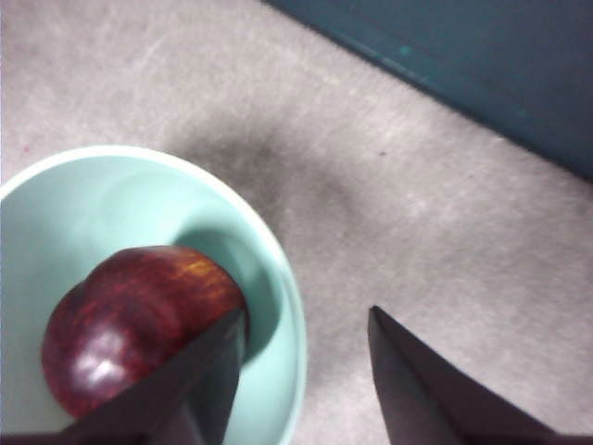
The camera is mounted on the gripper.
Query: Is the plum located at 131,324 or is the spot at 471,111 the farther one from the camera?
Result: The spot at 471,111
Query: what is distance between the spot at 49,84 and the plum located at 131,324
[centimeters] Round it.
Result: 14 centimetres
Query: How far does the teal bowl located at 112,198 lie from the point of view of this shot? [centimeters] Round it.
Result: 16 centimetres
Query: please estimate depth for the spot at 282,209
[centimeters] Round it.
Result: 17 centimetres
